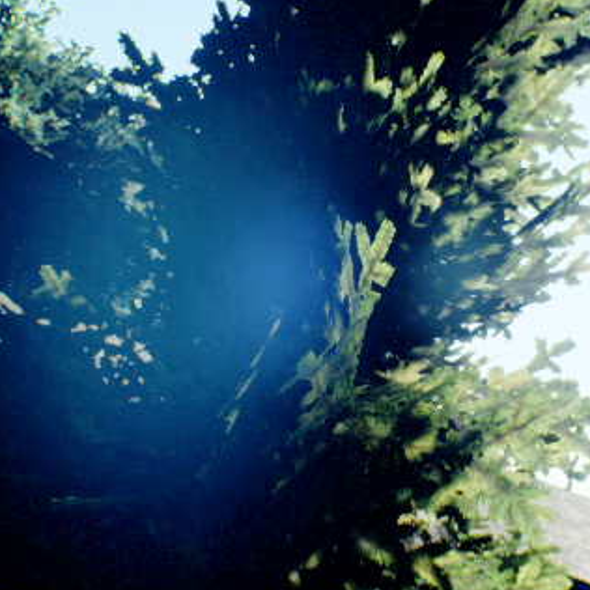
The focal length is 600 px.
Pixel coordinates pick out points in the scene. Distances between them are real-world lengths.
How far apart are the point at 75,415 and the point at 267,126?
3.58 meters

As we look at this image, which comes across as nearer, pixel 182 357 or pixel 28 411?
pixel 28 411

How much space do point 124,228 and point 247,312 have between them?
193cm

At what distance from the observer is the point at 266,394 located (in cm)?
577

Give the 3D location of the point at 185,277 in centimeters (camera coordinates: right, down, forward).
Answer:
(-132, -23, 775)

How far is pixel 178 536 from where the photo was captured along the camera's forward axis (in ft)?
15.3

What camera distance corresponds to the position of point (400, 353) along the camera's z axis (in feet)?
25.0

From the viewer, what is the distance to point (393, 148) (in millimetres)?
6070

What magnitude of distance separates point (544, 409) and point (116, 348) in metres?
6.68

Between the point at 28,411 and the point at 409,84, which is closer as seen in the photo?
the point at 28,411

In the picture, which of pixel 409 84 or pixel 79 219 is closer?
pixel 409 84

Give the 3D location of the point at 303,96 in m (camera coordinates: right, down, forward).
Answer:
(0.11, -2.08, 6.25)

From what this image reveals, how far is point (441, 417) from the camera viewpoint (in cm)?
478

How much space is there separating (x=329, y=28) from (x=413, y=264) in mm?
3427

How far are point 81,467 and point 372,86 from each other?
4604 mm

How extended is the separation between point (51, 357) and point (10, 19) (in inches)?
1176

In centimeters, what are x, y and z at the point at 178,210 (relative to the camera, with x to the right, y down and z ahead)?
(-165, -125, 906)

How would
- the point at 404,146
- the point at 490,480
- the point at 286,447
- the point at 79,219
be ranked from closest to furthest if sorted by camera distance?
the point at 490,480
the point at 286,447
the point at 404,146
the point at 79,219

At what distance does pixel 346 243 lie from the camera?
4.69 m

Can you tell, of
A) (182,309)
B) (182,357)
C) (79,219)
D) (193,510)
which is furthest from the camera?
(79,219)

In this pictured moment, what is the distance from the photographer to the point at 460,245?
7.24 meters

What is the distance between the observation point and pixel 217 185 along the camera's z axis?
24.4ft

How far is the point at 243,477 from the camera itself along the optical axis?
5.84 metres
